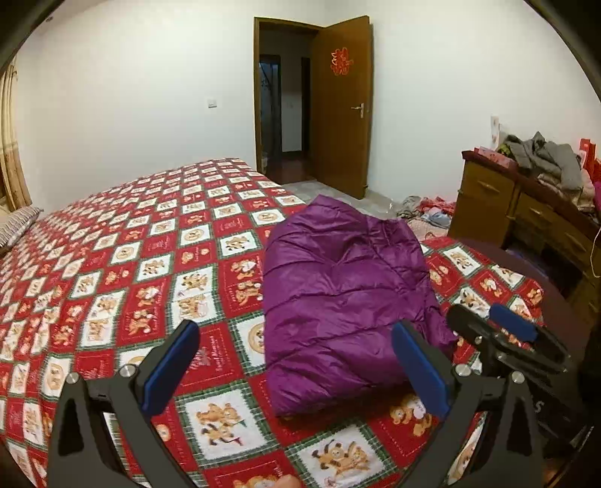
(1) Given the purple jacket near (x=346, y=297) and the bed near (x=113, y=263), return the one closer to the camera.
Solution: The purple jacket.
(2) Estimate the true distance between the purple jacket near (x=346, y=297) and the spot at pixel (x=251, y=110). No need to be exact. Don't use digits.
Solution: Two hundred fifteen centimetres.
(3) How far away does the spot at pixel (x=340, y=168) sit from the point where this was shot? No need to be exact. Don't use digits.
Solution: Two hundred forty-five centimetres.
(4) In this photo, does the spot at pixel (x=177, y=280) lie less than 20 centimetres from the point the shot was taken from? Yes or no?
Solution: No.
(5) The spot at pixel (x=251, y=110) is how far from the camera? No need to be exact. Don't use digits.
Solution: One hundred eighty centimetres.
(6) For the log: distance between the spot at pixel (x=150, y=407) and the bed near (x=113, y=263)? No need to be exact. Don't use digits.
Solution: Fifty-one centimetres.
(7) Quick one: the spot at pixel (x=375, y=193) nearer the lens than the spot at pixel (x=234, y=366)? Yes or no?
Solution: No.
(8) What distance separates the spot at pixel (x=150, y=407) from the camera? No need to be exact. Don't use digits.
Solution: Six centimetres.
